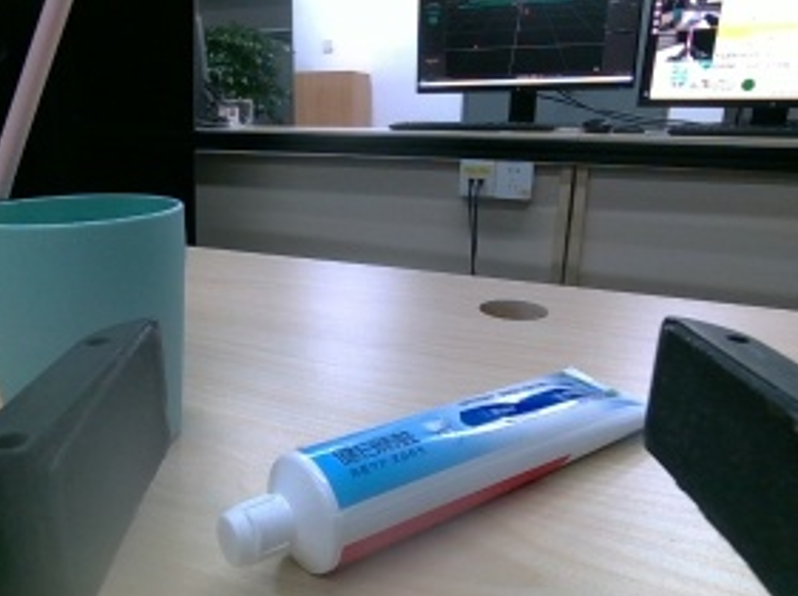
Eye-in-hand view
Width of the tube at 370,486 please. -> approx. 3.5 cm
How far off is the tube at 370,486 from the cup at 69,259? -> approx. 12.7 cm
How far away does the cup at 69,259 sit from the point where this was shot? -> approx. 21.1 cm
